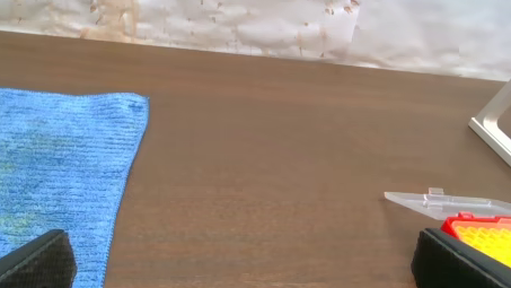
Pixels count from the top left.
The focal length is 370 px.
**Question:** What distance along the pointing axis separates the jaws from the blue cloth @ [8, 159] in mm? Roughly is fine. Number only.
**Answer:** 197

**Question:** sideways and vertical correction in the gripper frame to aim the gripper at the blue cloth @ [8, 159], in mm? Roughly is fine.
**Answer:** left: 221; down: 111

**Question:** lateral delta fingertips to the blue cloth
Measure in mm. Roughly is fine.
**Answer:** left: 221

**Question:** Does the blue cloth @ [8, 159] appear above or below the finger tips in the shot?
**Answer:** above

